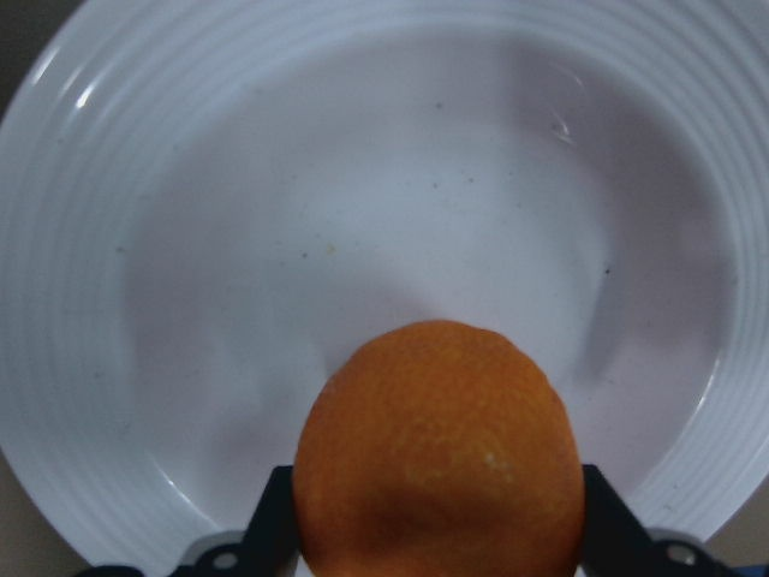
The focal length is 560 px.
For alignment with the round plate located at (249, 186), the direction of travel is left.
